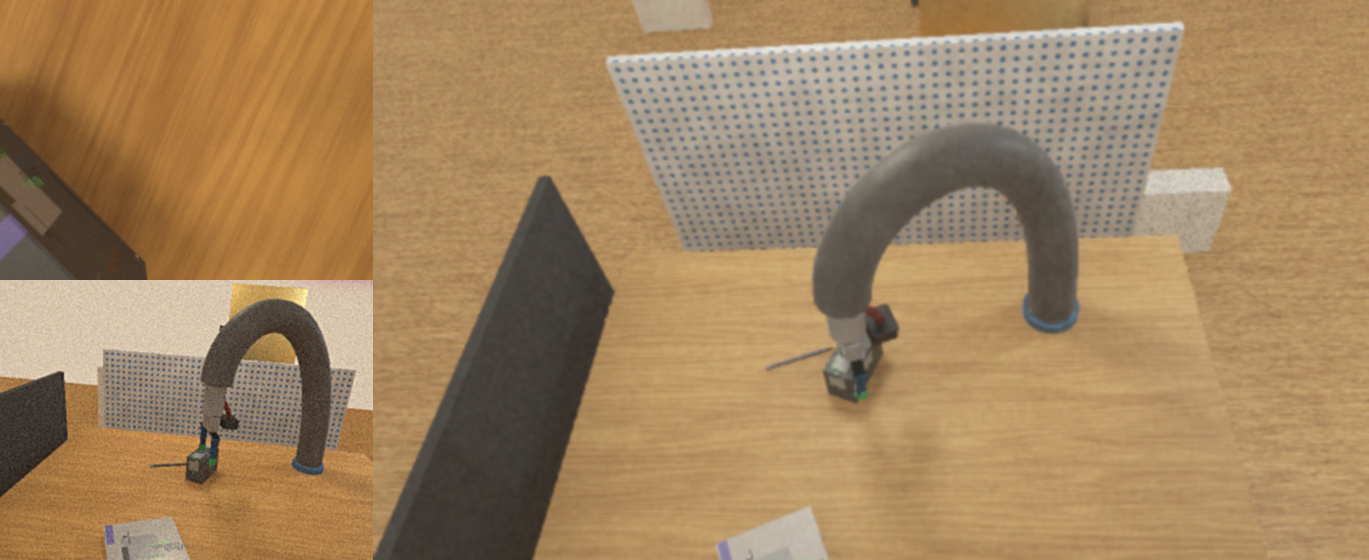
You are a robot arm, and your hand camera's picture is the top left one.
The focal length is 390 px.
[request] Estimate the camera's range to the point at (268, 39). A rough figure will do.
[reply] 0.16 m.
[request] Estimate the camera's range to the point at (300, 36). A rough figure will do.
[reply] 0.16 m.
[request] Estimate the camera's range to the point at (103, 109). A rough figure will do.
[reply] 0.15 m.
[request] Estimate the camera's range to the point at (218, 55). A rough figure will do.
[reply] 0.16 m.
